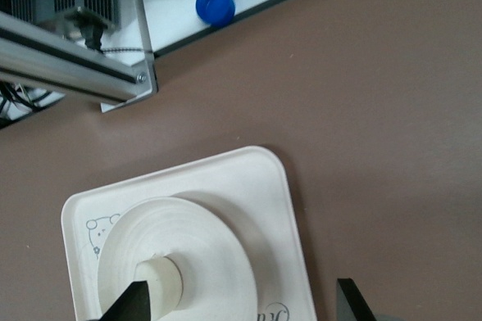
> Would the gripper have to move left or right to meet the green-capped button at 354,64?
I can't see the green-capped button here.
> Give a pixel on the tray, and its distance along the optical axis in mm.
274,210, 313 millimetres
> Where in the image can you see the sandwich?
This image doesn't seem to have a sandwich in it.
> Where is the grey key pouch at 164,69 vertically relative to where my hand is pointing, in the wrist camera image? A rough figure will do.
I can't tell, because I don't see any grey key pouch.
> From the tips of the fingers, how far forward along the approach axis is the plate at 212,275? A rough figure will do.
166 millimetres
